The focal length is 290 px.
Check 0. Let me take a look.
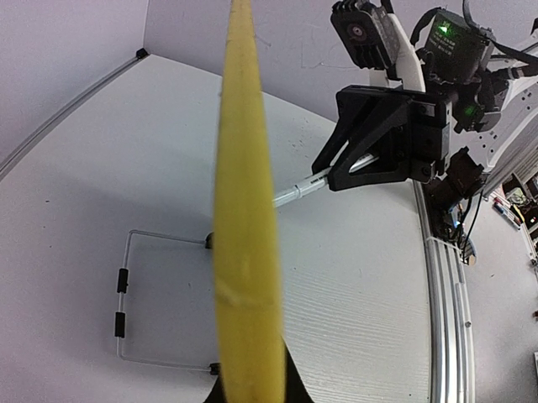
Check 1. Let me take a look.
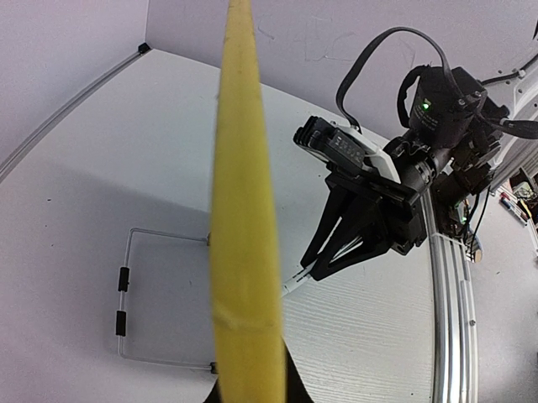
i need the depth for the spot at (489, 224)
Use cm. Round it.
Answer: Roughly 57 cm.
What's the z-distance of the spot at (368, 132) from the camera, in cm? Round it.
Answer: Roughly 64 cm.
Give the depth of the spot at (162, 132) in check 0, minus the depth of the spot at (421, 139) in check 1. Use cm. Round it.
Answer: 23 cm.
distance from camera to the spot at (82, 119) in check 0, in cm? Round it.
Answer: Roughly 43 cm.
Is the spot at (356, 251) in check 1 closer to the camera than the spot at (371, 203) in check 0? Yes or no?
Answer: Yes.
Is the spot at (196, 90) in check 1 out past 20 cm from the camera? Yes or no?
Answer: Yes.
